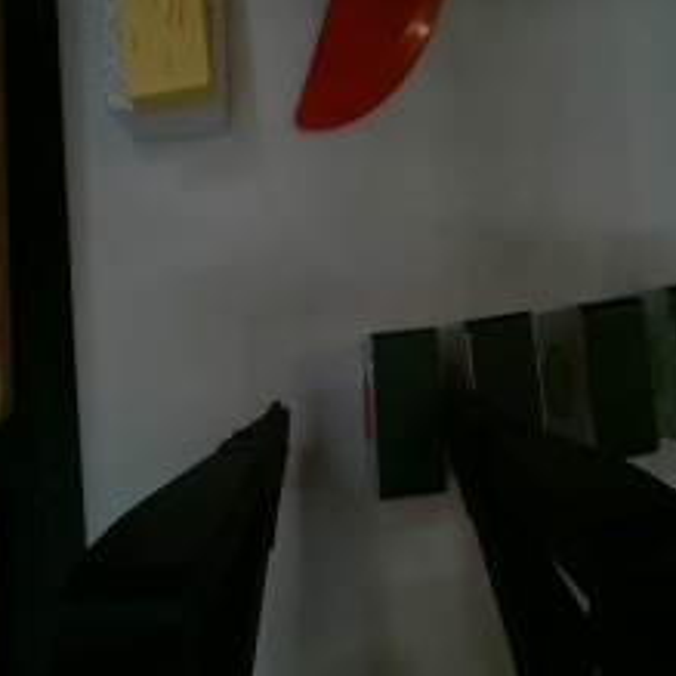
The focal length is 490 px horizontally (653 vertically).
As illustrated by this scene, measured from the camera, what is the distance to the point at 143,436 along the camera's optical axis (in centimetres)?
17.7

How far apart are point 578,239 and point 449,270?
0.051 metres

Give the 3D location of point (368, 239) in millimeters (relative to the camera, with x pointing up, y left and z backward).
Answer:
(27, -11, -178)

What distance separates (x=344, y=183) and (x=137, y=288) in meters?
0.080

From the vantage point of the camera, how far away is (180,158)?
179 mm

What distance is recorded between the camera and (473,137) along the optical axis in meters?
0.179

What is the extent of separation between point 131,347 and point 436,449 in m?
0.112

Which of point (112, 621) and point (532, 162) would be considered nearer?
point (112, 621)

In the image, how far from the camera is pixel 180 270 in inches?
7.01

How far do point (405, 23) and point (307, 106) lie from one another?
4.3cm

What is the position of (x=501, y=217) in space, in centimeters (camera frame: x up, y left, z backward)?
(3.4, -6.1, -17.9)

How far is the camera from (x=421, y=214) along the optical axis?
17.9 centimetres

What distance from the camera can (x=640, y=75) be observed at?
180mm

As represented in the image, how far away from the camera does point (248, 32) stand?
0.591ft

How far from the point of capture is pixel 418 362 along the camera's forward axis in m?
0.144

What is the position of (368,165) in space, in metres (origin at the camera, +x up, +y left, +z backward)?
(0.048, -0.011, -0.179)

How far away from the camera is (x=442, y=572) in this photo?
17.7 cm

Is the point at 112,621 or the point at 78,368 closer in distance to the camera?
the point at 112,621

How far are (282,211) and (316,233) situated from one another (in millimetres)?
14

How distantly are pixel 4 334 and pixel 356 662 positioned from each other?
15.4 cm

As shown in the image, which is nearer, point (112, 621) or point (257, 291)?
point (112, 621)
